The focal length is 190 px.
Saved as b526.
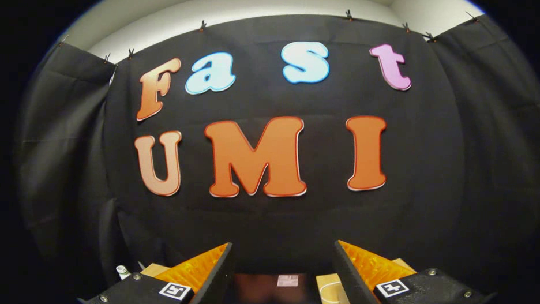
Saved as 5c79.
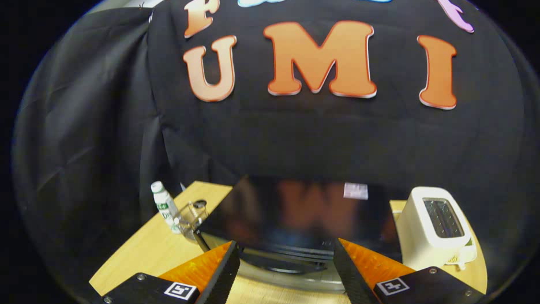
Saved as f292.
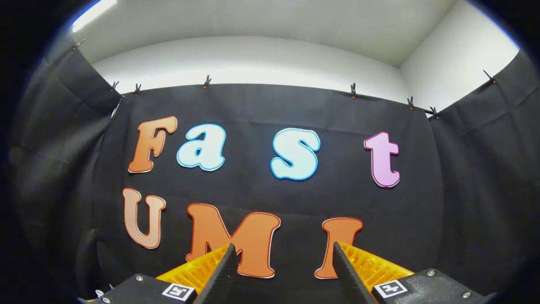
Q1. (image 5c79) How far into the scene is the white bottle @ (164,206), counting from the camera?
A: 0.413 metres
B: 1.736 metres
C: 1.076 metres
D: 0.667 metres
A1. A

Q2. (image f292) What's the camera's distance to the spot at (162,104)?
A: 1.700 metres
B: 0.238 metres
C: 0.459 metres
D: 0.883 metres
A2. D

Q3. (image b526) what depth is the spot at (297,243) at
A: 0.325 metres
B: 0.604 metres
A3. B

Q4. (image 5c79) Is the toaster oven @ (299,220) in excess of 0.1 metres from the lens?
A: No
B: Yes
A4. B

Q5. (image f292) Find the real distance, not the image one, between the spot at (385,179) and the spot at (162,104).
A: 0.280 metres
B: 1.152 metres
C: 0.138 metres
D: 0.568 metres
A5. B

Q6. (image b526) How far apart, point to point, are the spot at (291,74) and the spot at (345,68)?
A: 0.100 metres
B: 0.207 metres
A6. B

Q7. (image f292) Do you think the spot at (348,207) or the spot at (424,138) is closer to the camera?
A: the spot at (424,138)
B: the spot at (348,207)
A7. B

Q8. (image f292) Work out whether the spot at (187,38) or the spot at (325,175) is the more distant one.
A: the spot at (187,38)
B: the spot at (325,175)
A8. A

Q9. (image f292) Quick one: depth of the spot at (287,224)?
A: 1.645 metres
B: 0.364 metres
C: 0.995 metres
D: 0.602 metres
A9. D

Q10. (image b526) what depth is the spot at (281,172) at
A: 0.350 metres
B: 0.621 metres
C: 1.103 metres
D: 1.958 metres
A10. B

